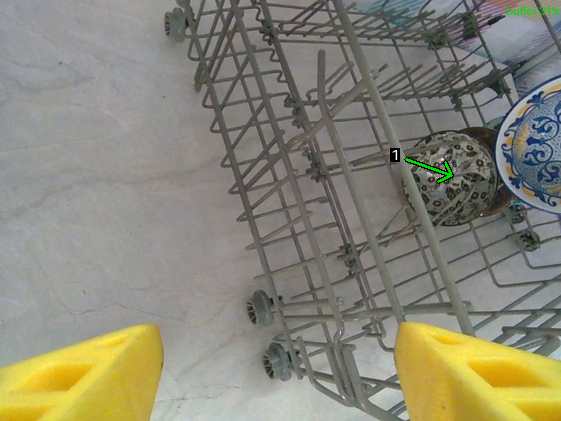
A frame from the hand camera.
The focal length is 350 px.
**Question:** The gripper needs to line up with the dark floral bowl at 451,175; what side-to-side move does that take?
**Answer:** 21.0 centimeters right

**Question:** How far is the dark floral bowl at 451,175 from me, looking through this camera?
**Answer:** 40.7 centimeters

